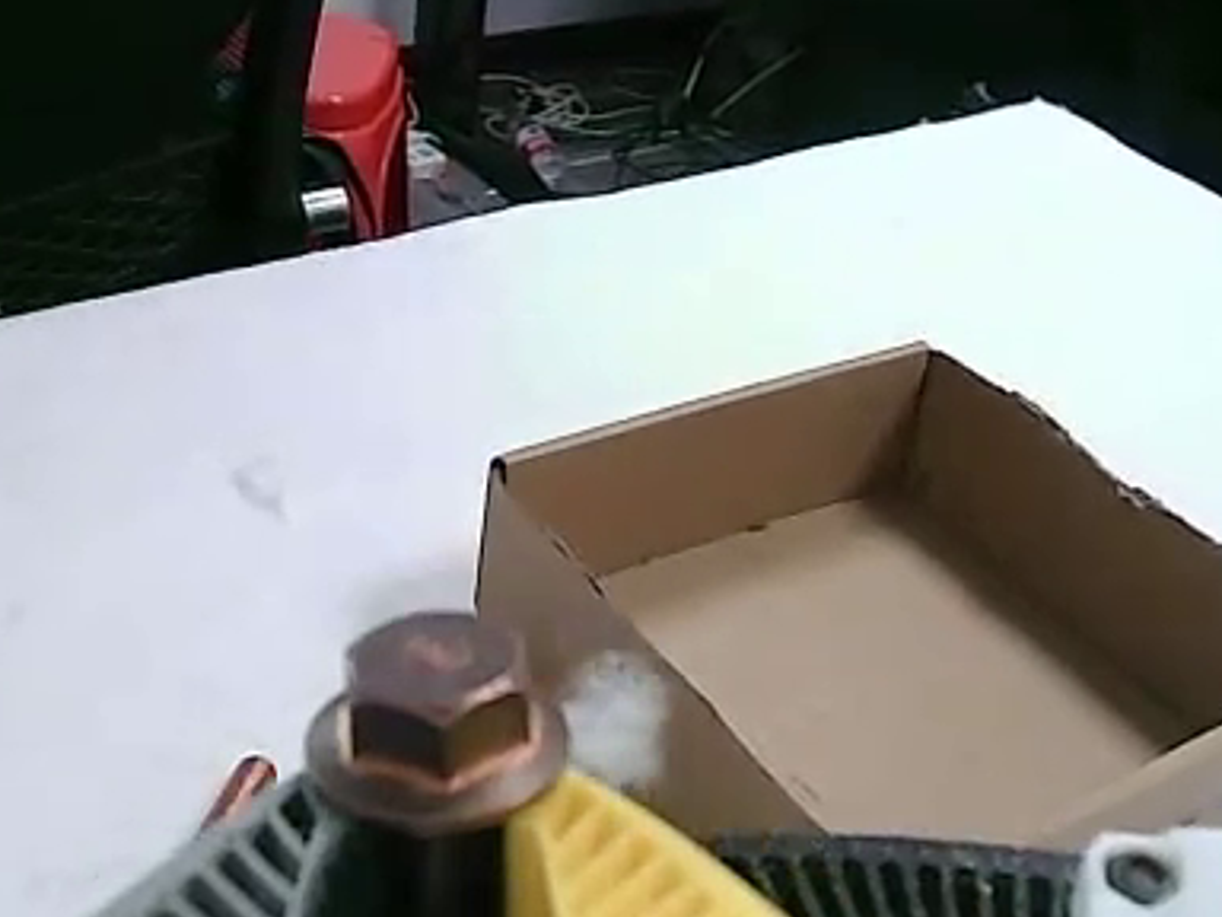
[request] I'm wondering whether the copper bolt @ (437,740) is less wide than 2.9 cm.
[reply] Yes
